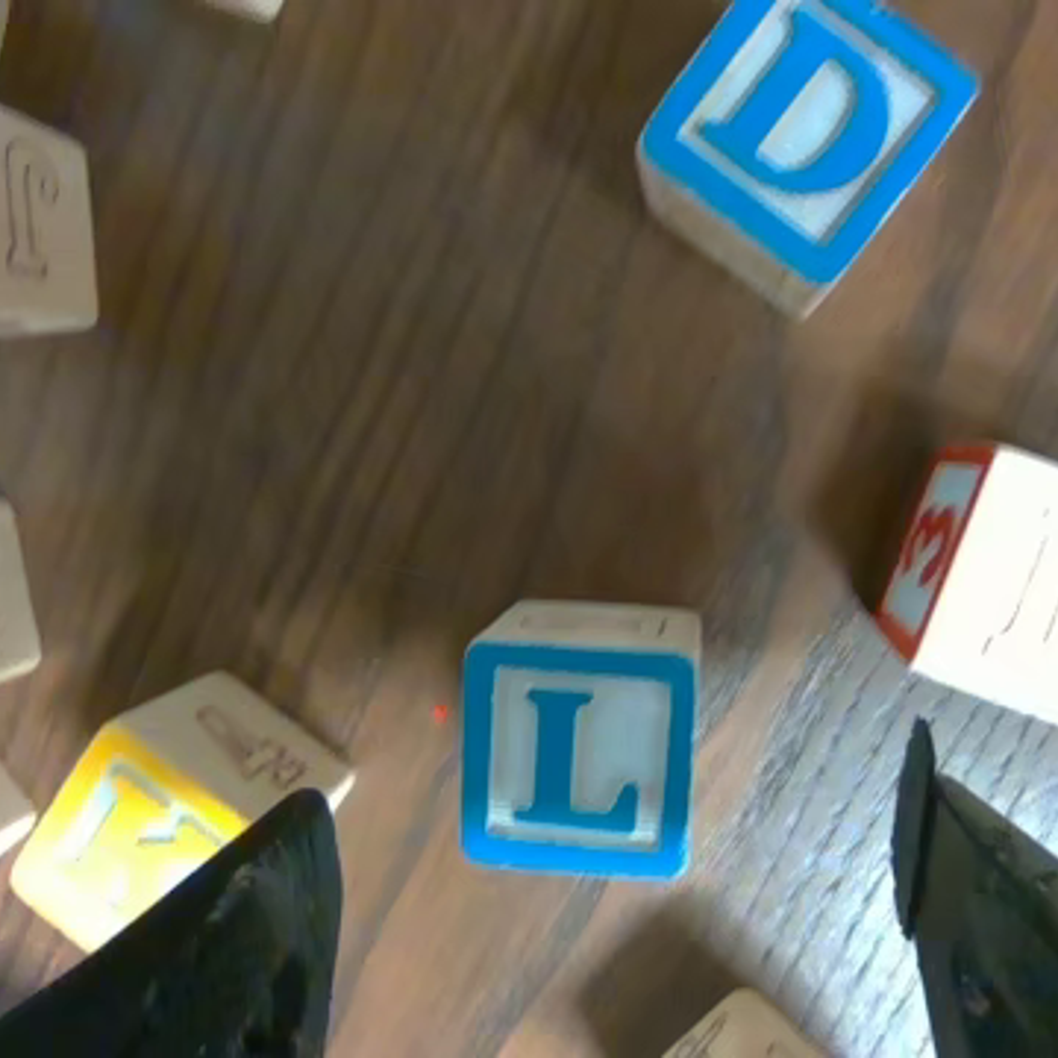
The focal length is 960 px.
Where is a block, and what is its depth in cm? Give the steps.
Position in the image: (815, 101)
Opposite edges: (696, 56), (897, 205)
Size in the image = sqrt((897 - 696)**2 + (205 - 56)**2) = 250 px
Real size ~ 3.0 cm
Depth = focal length * real size / size in the image = 960 * 3.0 / 250 = 11.5 cm
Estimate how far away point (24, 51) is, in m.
0.157
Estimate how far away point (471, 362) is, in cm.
15.2
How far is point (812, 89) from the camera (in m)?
0.113
